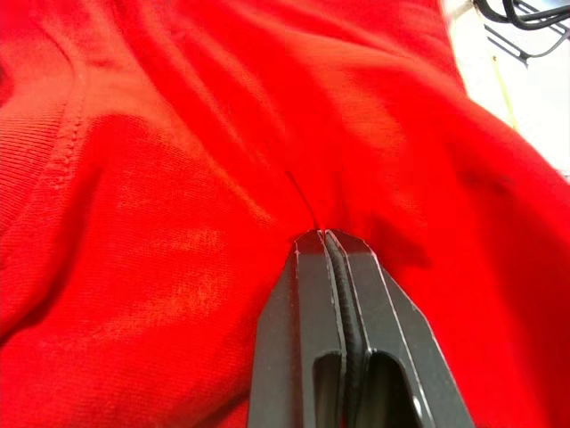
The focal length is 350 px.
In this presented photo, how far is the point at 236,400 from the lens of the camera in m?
0.069

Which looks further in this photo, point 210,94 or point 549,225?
point 210,94

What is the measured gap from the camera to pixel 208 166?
0.095m

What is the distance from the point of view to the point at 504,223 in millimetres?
83

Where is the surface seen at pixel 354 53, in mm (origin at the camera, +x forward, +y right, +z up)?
(106, 21, 48)

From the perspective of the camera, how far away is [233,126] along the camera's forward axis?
10.6 cm

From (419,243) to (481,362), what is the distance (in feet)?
0.096

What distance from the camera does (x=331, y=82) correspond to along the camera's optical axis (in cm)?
10.2

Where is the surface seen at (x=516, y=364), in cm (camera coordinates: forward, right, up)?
(7.7, 5.1, -3.3)

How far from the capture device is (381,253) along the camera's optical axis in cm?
8.9

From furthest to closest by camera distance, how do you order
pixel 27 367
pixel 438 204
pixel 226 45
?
pixel 226 45, pixel 438 204, pixel 27 367

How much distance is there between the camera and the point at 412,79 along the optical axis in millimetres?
98

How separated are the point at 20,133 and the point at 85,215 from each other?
24mm

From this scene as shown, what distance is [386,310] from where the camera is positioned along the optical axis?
2.48 inches

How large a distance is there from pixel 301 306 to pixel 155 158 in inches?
2.08

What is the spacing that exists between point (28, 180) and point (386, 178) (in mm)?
83

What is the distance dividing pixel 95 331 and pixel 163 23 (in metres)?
0.106

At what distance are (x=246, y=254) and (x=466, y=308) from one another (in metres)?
0.054

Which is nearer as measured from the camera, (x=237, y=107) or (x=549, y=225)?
(x=549, y=225)

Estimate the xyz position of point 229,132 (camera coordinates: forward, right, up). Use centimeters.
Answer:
(10.3, -1.6, 2.4)

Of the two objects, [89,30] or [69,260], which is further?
[89,30]

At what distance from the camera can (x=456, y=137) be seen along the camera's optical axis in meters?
0.090

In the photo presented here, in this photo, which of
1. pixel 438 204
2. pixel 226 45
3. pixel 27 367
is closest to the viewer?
pixel 27 367
